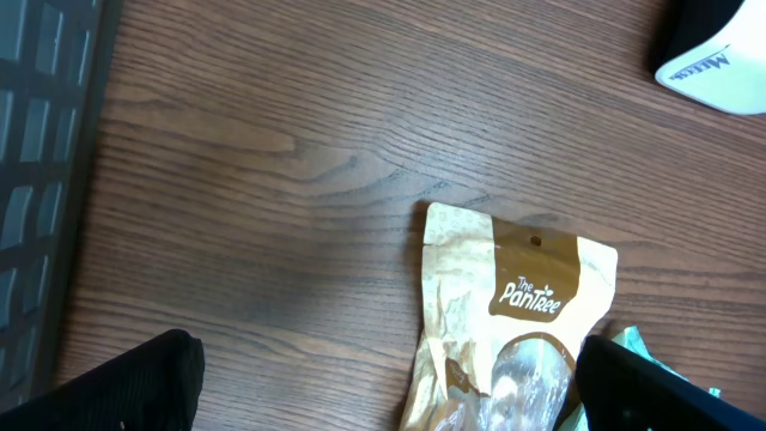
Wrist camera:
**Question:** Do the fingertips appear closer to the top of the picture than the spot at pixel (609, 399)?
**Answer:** yes

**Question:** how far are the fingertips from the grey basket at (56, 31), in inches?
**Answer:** 7.3

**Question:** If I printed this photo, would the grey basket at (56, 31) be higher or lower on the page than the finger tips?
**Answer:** higher

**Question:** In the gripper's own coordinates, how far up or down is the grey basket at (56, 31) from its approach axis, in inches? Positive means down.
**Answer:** -2.8

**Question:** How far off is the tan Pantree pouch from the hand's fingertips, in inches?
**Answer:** 6.4

